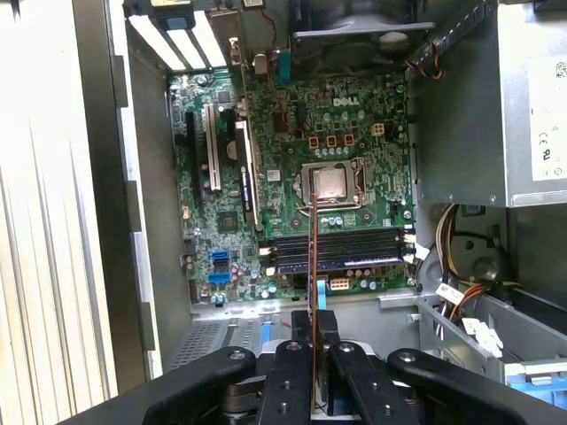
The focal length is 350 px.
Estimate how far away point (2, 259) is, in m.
0.383
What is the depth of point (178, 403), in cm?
8.7
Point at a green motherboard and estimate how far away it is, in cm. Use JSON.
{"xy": [330, 145], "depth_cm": 36.0}
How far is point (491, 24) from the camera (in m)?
0.227
